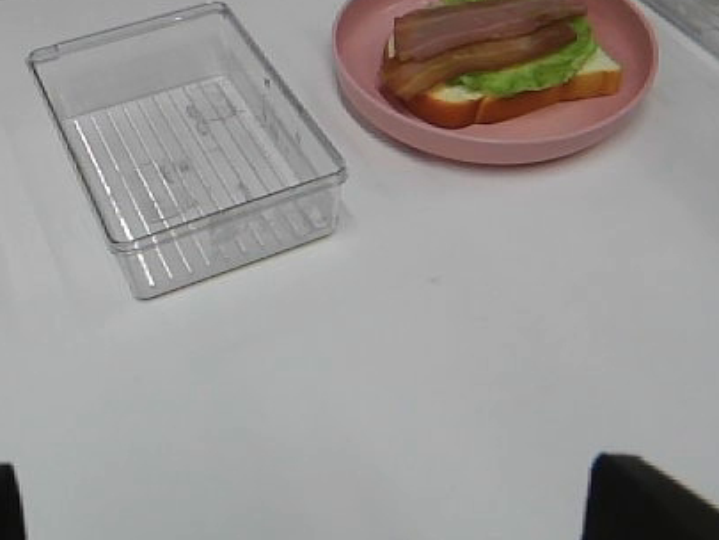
The spot at (373, 443) sits 16 inches from the camera.
distance from the spot at (9, 240) to the spot at (636, 272) is roughly 14 inches
The range from the camera to the spot at (9, 240) is 20 inches.
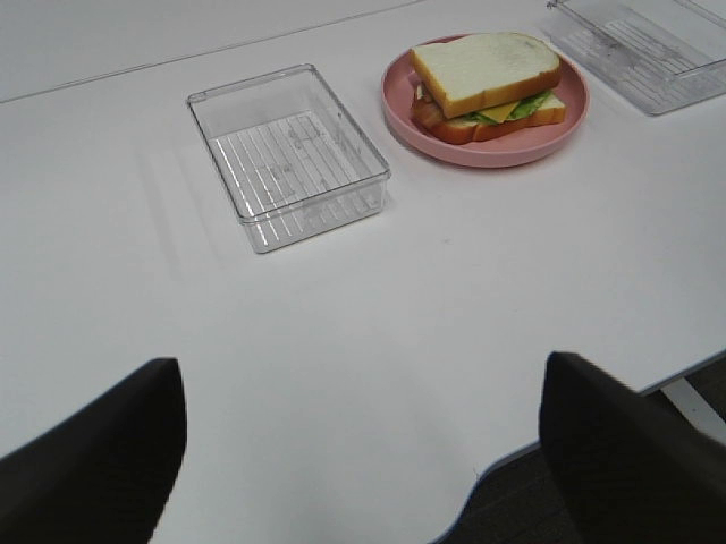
The spot at (349, 49) sits 27 inches from the camera.
distance from the spot at (84, 329) to the spot at (324, 109) is roughly 12 inches
The range from the camera to the spot at (324, 109) is 23 inches.
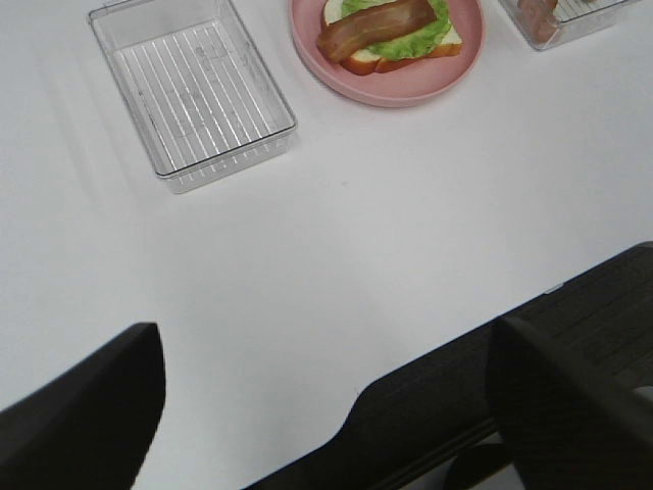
The spot at (586, 250) sits 19 inches from the camera.
distance from the spot at (96, 348) to the spot at (444, 19) is roughly 18 inches
The range from the camera to the spot at (444, 19) is 21 inches.
